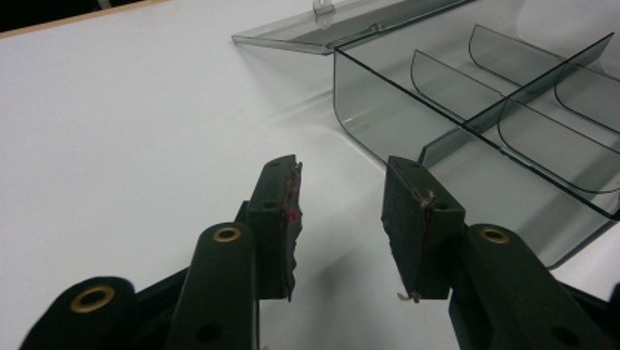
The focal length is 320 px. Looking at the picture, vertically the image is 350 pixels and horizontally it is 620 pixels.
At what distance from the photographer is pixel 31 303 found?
0.12 m

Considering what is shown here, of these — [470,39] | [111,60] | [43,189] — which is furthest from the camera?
[111,60]

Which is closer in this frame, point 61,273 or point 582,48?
point 61,273

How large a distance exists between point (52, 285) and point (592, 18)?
328mm

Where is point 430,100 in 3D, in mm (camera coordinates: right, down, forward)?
(73, -46, 195)

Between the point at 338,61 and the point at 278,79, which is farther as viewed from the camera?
the point at 278,79

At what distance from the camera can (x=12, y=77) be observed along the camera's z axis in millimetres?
223

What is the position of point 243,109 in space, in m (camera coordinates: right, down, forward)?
(-0.040, -0.040, 0.196)

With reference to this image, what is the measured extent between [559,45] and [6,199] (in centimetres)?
34.8

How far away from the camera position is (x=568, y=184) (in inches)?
5.87

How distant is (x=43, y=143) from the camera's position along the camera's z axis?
17.8 cm

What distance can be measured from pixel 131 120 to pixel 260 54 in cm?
10.3

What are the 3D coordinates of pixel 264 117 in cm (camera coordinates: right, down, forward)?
(-2.7, -3.4, 19.0)

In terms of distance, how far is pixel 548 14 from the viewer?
0.22m

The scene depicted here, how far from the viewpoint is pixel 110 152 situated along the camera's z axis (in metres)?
0.17

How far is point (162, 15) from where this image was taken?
0.949 feet

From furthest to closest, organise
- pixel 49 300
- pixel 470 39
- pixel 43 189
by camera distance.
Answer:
pixel 470 39, pixel 43 189, pixel 49 300

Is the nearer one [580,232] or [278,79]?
[580,232]

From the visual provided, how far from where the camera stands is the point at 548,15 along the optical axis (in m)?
0.22

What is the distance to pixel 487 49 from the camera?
21.2 cm

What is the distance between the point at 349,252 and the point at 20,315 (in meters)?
0.12

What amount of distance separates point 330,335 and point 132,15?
316mm

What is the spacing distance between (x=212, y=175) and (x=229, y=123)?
0.131 ft
